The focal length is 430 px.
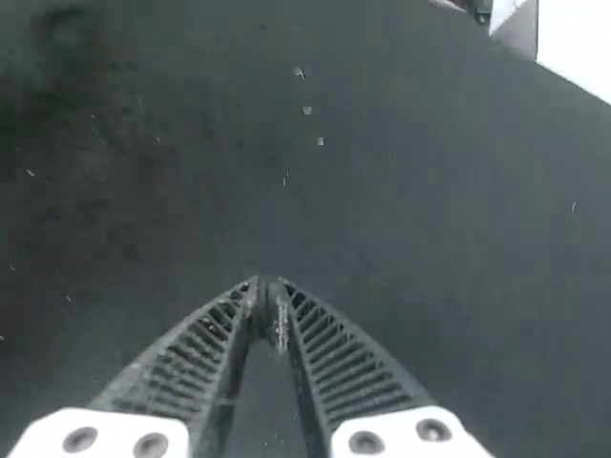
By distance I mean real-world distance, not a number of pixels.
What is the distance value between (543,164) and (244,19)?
0.265 m

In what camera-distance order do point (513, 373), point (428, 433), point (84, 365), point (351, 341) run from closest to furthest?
point (428, 433) → point (351, 341) → point (84, 365) → point (513, 373)

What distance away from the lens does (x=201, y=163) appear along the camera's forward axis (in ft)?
0.899

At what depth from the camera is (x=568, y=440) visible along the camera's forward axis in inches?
11.07

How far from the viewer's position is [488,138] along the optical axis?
13.81 inches

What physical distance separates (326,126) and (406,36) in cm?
12.3

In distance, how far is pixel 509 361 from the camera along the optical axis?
0.288 meters

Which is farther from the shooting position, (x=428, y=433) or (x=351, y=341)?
(x=351, y=341)

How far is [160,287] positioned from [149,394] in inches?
6.51

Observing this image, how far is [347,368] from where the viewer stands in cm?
9.4

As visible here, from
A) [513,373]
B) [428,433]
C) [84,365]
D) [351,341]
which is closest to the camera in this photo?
[428,433]

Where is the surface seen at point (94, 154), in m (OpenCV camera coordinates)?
(-0.121, -0.040, 0.257)

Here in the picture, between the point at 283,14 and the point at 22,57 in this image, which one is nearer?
the point at 22,57

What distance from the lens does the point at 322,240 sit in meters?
0.279

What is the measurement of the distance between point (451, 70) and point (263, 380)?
0.288 meters

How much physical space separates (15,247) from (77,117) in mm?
84

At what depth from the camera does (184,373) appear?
0.091 metres

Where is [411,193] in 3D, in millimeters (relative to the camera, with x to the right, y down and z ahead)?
(81, -21, 312)

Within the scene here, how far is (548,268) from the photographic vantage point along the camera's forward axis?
32.3 cm

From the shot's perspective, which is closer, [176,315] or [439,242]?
[176,315]

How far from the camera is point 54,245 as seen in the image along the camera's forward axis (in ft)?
0.769

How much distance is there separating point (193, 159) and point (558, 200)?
28.6 cm

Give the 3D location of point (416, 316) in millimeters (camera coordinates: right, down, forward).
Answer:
(75, 61, 280)
